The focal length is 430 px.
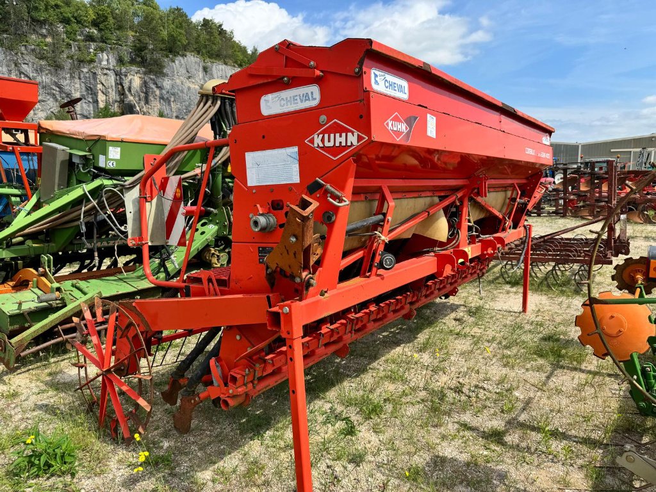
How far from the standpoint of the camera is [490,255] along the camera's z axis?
446 cm

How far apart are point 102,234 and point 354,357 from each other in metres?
3.99

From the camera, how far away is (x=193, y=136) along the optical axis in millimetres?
3986

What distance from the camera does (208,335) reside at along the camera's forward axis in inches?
124

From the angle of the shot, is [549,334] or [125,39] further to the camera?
[125,39]

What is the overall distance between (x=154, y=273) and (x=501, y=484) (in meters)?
4.31

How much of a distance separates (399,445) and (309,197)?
1.78 m

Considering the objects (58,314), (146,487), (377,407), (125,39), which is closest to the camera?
(146,487)

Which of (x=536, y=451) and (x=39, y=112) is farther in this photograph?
(x=39, y=112)

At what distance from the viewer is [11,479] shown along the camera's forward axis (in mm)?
2506

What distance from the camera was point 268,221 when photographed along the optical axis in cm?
240

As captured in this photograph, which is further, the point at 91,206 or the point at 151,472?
the point at 91,206

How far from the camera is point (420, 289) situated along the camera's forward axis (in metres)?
3.96

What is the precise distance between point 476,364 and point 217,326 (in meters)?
2.65

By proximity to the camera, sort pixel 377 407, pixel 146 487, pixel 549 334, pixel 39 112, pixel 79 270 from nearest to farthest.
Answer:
pixel 146 487 < pixel 377 407 < pixel 549 334 < pixel 79 270 < pixel 39 112

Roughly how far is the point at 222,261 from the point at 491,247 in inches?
146

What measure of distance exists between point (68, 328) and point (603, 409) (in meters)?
4.77

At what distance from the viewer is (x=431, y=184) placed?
336 centimetres

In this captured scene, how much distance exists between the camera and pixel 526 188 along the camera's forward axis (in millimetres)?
5523

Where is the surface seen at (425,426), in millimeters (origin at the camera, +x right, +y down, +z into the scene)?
(699, 1295, 3049)

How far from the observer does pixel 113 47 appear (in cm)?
5472

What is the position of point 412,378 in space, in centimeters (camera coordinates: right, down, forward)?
(76, 118, 381)

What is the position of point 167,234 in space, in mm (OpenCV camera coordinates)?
(-1629, -120, 4324)
